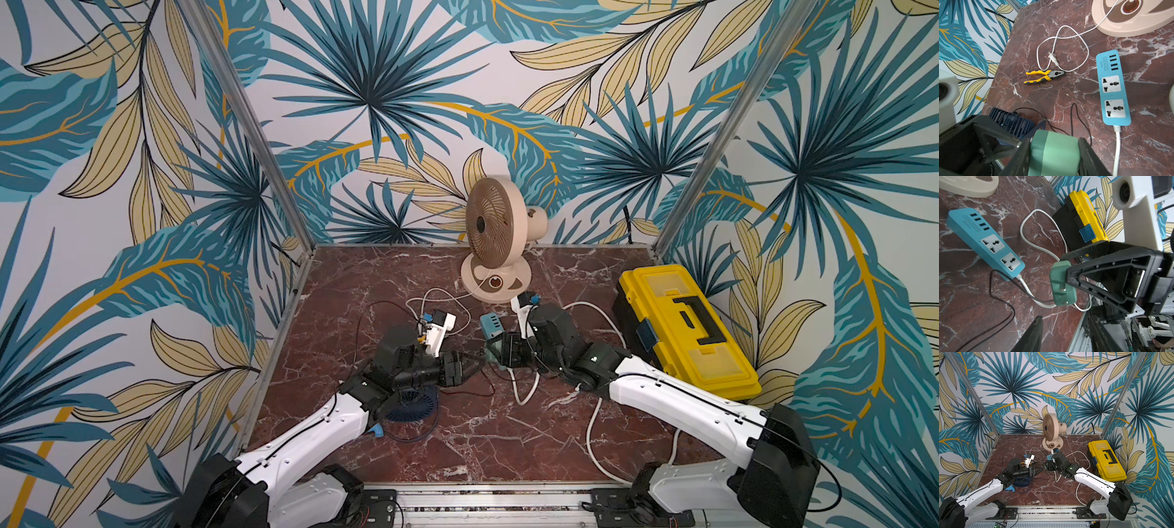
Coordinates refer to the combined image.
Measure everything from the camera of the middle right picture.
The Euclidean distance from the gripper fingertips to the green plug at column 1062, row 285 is 3 cm.
